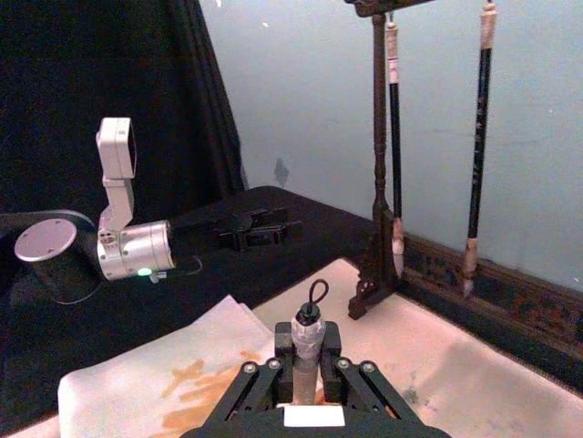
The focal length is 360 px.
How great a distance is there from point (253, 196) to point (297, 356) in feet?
2.551

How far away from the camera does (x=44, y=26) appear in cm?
74.5

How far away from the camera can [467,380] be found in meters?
0.344

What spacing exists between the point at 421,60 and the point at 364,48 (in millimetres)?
105

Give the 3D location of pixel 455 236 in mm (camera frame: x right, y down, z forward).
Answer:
(256, 27, 549)

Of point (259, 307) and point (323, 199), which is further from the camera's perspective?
point (323, 199)

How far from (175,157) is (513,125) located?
79.3 cm

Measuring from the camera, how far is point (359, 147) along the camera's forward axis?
2.126 ft

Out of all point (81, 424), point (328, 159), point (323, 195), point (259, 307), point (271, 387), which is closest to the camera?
point (271, 387)

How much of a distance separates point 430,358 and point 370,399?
29.7cm

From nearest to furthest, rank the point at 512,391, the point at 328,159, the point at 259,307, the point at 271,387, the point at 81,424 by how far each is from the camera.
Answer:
1. the point at 271,387
2. the point at 512,391
3. the point at 81,424
4. the point at 259,307
5. the point at 328,159

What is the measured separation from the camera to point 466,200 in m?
0.512

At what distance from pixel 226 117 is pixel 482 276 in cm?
81.9

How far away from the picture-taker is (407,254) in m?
0.405

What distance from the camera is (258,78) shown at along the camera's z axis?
826 millimetres

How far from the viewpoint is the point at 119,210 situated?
1.155 ft

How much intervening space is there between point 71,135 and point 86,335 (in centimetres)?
51.7

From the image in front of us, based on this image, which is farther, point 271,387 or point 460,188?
point 460,188

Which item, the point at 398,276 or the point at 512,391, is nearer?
the point at 512,391

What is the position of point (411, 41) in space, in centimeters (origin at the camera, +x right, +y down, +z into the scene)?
(16.7, -24.4, 48.8)

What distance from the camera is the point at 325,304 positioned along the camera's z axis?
480mm

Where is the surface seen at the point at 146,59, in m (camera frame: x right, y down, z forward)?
(-0.352, -0.392, 0.875)

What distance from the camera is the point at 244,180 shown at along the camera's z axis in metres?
1.087
